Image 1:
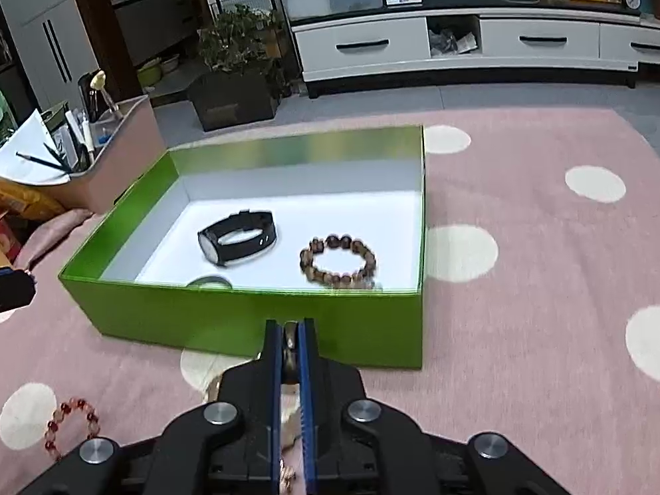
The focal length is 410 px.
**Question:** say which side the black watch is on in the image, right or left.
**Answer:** left

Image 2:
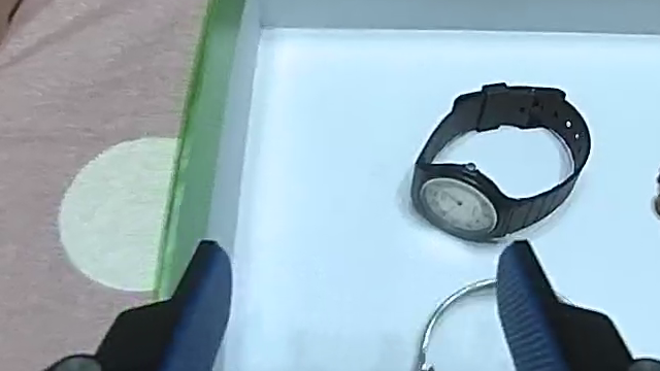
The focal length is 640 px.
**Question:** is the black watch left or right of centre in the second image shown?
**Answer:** right

